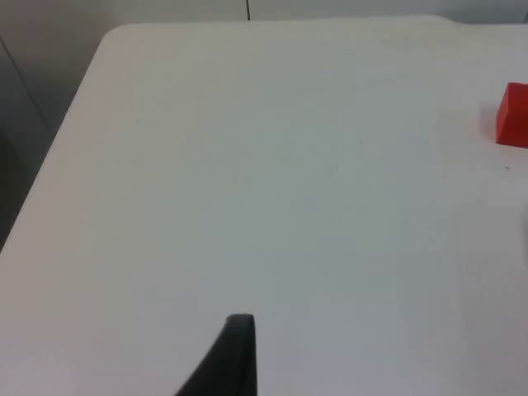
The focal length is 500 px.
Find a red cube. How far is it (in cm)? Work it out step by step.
Position in the image: (513, 116)
Edges: (511, 82), (511, 145)
Apparent size = 145 - 82 = 63 px
Actual size ≈ 6.7 cm
Depth = focal length · actual size / apparent size = 500 · 6.7 / 63 = 53.2 cm
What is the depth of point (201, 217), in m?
0.52
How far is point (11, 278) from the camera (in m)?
0.48
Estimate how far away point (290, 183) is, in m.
0.54
